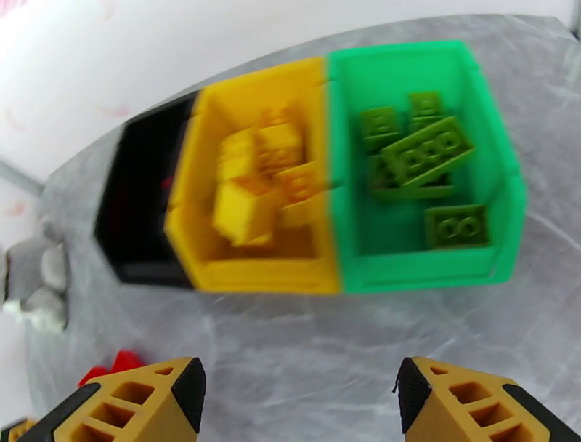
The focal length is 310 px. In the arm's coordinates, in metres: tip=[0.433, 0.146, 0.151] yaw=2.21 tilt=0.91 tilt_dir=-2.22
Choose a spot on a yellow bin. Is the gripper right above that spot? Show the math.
Yellow bin: at (254, 276)
Where the gripper would land: (365, 353)
Offset right in the image: about -0.071 m
Offset up in the image: about 0.058 m
Image right, in the arm's axes = (cos(yaw), sin(yaw)) = (cos(2.21), sin(2.21)) = (-0.597, 0.803)
Image up, in the arm's axes = (-sin(yaw), cos(yaw)) = (-0.803, -0.597)
Move = offset right * image right + offset up * image up = -0.071 * (-0.597, 0.803) + 0.058 * (-0.803, -0.597) = (-0.004, -0.092) m
Goal = tip + move = (0.433, 0.146) + (-0.004, -0.092) = (0.429, 0.054) m
Length of the move = sqrt((-0.004)^2 + (-0.092)^2) = 0.092 m
Lined up (within 0.02 m)? 0.092 >= 0.02, so no
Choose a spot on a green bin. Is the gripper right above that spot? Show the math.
Green bin: at (422, 272)
Where the gripper would land: (365, 353)
Offset right in the image: about 0.046 m
Offset up in the image: about 0.050 m
Image right, in the arm's axes = (cos(yaw), sin(yaw)) = (cos(2.21), sin(2.21)) = (-0.597, 0.803)
Image up, in the arm's axes = (-sin(yaw), cos(yaw)) = (-0.803, -0.597)
Move = offset right * image right + offset up * image up = 0.046 * (-0.597, 0.803) + 0.050 * (-0.803, -0.597) = (-0.068, 0.007) m
Goal = tip + move = (0.433, 0.146) + (-0.068, 0.007) = (0.365, 0.153) m
Length of the move = sqrt((-0.068)^2 + 0.007^2) = 0.068 m
Lined up (within 0.02 m)? 0.068 >= 0.02, so no
